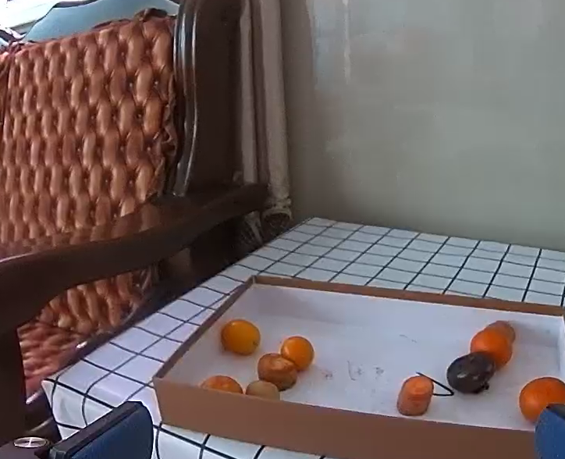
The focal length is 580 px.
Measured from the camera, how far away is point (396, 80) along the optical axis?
89.1cm

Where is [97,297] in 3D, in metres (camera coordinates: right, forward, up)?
(-0.313, 0.948, -0.111)

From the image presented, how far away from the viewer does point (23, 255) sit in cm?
56.5

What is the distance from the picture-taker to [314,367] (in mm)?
535

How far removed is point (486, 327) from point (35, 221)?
825mm

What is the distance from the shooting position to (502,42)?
788 mm

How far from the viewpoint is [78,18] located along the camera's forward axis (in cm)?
103.1

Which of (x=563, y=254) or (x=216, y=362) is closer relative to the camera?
(x=216, y=362)

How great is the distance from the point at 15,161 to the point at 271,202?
524 mm

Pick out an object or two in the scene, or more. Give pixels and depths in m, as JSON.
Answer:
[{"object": "shallow brown cardboard tray", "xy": [347, 423], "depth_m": 0.398}]

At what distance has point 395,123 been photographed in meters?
0.91

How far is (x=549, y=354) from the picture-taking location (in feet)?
1.70

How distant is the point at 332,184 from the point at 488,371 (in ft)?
1.87

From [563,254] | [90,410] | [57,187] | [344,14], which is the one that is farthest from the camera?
[57,187]

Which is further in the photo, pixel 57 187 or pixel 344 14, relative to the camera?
pixel 57 187

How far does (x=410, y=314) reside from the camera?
1.894 ft

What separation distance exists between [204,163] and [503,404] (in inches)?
23.84

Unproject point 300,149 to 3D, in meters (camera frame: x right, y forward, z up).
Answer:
(0.031, 1.012, 0.139)
